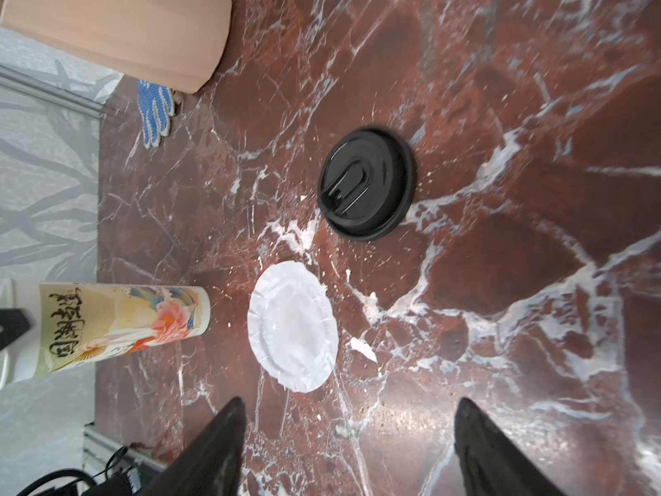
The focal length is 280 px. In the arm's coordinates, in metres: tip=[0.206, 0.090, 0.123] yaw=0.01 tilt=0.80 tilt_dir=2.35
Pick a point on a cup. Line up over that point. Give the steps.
Cup: pixel (93, 323)
Spot straight below the gripper: (450, 340)
Gap right in the image ≈ -0.293 m
Gap up in the image ≈ -0.004 m
Image right, in the arm's axes = (cos(yaw), sin(yaw)) = (cos(0.01), sin(0.01)) = (1.000, 0.010)
Image up, in the arm's axes = (-sin(yaw), cos(yaw)) = (-0.010, 1.000)
Move = gap right × image right + gap up × image up = -0.293 × (1.000, 0.010) + (-0.004) × (-0.010, 1.000) = (-0.293, -0.007) m
Target = tip + move = (0.206, 0.090) + (-0.293, -0.007) = (-0.087, 0.083) m
Distance to move = √((-0.293)² + (-0.007)²) = 0.293 m
Lined up before moving (within 0.02 m)? 0.293 ≥ 0.02, so no
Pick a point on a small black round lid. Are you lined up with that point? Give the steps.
Small black round lid: pixel (366, 183)
Spot straight below the gripper: (450, 340)
Gap right in the image ≈ -0.056 m
Gap up in the image ≈ 0.107 m
Image right, in the arm's axes = (cos(yaw), sin(yaw)) = (cos(0.01), sin(0.01)) = (1.000, 0.010)
Image up, in the arm's axes = (-sin(yaw), cos(yaw)) = (-0.010, 1.000)
Move = gap right × image right + gap up × image up = -0.056 × (1.000, 0.010) + 0.107 × (-0.010, 1.000) = (-0.057, 0.106) m
Target = tip + move = (0.206, 0.090) + (-0.057, 0.106) = (0.149, 0.196) m
Distance to move = √((-0.057)² + 0.106²) = 0.120 m
Lined up (within 0.02 m)? 0.120 ≥ 0.02, so no
